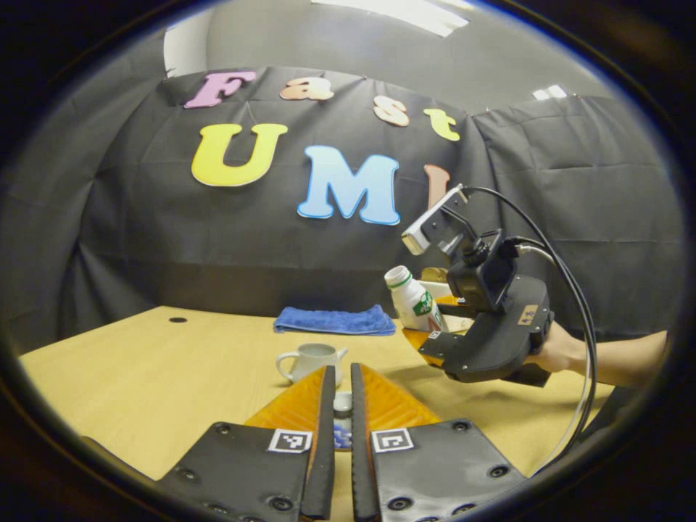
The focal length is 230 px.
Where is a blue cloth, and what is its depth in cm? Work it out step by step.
Position in the image: (367, 323)
Edges: (275, 320), (391, 320)
Span in pixels = 391 - 275 = 116 px
Actual span: about 35.5 cm
Distance = focal length * actual span / span in pixels = 230 * 35.5 / 116 = 70.4 cm
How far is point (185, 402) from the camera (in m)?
0.217
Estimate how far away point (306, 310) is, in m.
0.778
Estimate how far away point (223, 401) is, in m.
0.249
